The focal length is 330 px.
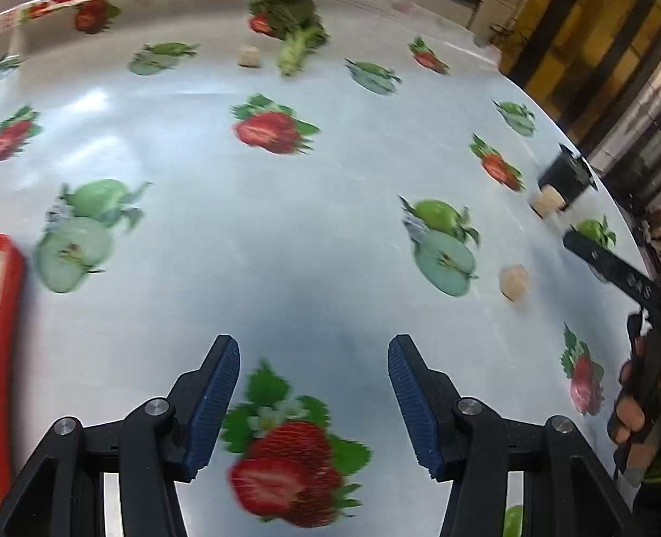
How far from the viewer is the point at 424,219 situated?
26.1 cm

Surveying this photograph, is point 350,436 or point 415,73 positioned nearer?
point 350,436

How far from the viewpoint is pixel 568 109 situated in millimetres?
995

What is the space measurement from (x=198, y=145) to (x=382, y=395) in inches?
8.84

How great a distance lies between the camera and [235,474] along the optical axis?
0.454ft

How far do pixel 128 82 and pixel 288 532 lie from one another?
0.401 metres

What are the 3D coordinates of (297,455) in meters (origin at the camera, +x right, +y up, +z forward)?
(-0.016, -0.097, 0.152)

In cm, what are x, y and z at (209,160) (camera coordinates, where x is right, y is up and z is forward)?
(-9.2, 8.2, 23.1)

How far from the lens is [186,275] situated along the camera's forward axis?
18.3cm

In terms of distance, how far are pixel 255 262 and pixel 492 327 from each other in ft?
0.580

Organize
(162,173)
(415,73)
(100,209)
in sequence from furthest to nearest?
(415,73), (162,173), (100,209)

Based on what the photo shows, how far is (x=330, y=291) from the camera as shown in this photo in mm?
205

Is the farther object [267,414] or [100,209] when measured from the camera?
[100,209]

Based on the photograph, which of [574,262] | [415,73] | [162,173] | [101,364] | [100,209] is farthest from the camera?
[415,73]

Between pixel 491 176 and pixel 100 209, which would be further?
pixel 491 176

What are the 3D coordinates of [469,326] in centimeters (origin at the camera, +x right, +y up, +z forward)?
(10.0, -4.2, 22.1)

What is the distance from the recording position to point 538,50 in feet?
3.086

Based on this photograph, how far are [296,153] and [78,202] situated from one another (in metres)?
0.175

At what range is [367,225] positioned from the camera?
240 millimetres

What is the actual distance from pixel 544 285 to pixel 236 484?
0.971 feet

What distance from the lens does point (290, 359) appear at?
17.7 cm

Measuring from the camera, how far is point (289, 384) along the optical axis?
17.0cm

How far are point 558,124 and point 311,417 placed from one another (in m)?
1.507
